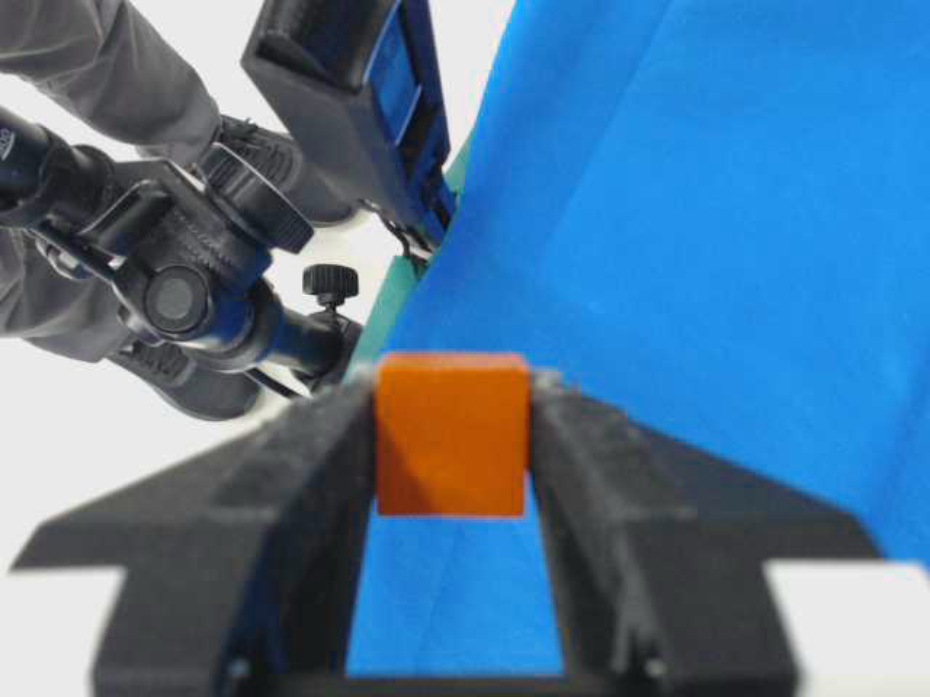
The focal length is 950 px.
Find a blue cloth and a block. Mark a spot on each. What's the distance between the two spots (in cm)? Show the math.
Blue cloth: at (692, 231), depth: about 43.0 cm
Block: at (451, 410), depth: about 14.1 cm
Gap in the image plane: about 12.6 cm
Depth gap = 43.0 - 14.1 = 28.9 cm
Straight-line distance = sqrt(gap in the image plane^2 + depth gap^2) = sqrt(12.6^2 + 28.9^2) = 31.5 cm
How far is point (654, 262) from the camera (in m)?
0.429
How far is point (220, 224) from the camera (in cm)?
30.0
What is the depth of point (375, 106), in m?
0.221
